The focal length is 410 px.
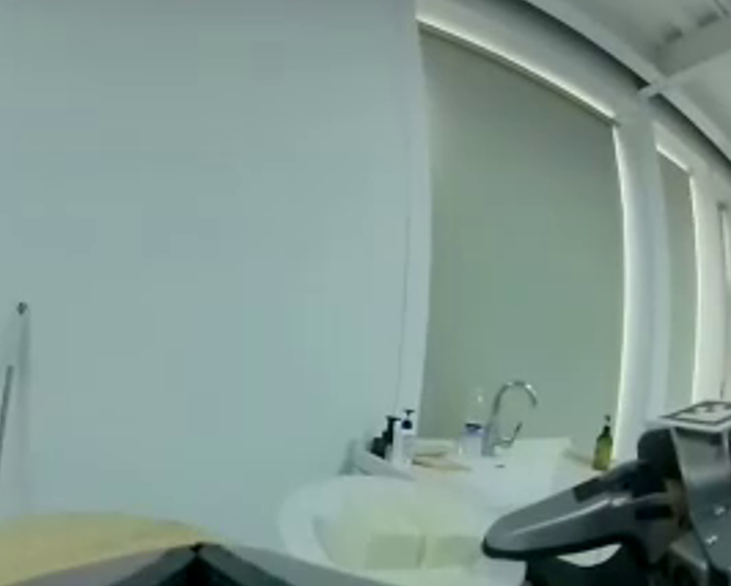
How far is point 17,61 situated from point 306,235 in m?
1.052

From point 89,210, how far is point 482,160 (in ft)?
4.742

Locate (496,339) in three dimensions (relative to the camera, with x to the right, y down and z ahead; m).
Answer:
(0.493, 0.167, 1.641)

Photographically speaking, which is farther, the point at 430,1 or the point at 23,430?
the point at 430,1

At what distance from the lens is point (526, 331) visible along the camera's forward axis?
1732 mm

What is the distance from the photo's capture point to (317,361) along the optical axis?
1238 millimetres

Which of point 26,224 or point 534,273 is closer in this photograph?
point 26,224

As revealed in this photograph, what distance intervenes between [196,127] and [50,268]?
596 mm

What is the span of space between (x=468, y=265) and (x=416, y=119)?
54.7 cm

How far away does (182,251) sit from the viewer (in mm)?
1074

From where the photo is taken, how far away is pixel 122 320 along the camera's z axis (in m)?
0.969

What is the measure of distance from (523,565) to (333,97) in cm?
141.6

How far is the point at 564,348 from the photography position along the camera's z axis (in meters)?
1.852

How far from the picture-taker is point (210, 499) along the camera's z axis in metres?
1.035

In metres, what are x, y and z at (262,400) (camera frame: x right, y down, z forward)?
(-0.282, 0.307, 1.142)

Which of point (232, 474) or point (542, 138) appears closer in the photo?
point (232, 474)

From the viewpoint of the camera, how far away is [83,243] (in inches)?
36.98

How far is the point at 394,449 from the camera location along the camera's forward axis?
1193 millimetres

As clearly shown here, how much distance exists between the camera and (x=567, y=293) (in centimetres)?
189.0

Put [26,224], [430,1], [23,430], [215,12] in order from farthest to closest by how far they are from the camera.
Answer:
[430,1]
[215,12]
[26,224]
[23,430]

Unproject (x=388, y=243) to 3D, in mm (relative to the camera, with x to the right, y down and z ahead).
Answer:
(77, -159, 1405)

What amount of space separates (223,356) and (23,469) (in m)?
0.661

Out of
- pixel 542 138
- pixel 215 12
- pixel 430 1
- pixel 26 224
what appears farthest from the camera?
pixel 542 138
